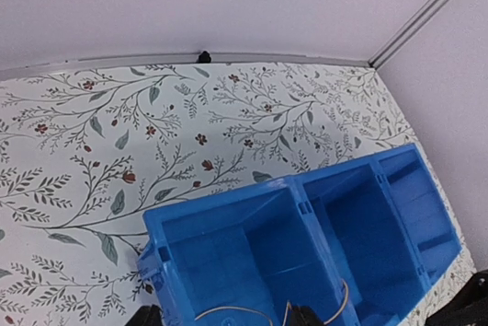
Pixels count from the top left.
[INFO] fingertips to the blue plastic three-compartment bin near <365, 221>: 36 cm
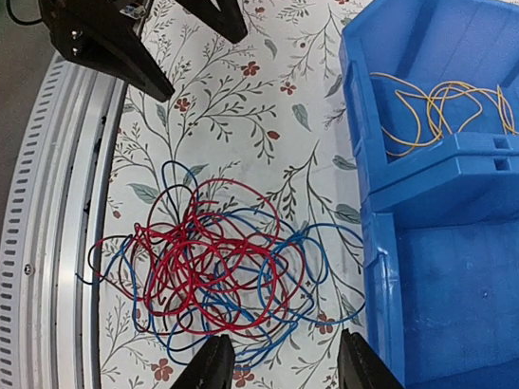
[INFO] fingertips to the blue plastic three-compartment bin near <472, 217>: 21 cm
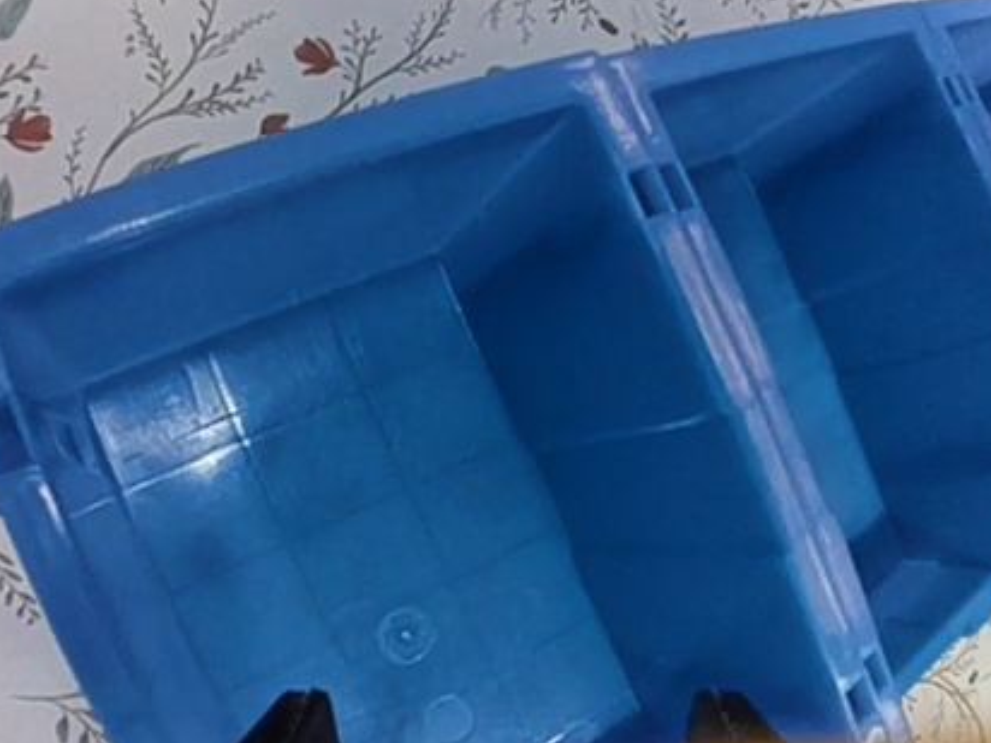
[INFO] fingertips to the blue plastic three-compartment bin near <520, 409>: 17 cm
